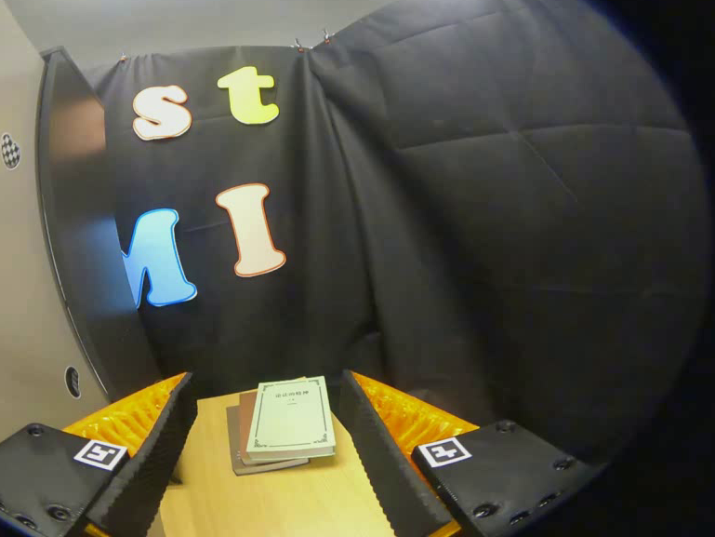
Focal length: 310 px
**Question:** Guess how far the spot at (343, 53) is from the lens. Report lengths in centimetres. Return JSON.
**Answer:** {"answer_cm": 79.7}

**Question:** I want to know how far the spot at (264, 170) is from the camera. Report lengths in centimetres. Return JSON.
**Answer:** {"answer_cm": 86.7}

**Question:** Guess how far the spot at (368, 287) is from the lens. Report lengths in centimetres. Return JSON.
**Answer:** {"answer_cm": 94.1}

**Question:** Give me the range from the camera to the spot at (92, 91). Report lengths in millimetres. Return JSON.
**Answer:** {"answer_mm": 302}

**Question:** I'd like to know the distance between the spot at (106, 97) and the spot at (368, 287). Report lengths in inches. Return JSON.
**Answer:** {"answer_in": 43.3}

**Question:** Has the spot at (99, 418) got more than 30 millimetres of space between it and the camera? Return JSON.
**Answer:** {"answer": true}

